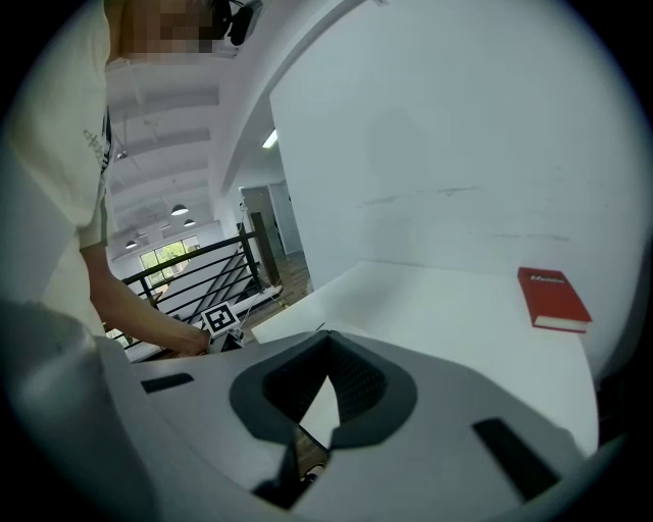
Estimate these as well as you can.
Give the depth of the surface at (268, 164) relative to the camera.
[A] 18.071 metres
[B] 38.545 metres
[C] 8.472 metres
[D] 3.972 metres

D

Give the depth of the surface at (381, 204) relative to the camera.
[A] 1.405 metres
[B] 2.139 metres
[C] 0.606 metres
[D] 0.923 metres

C

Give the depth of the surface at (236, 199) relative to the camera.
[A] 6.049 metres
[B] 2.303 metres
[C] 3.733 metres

C

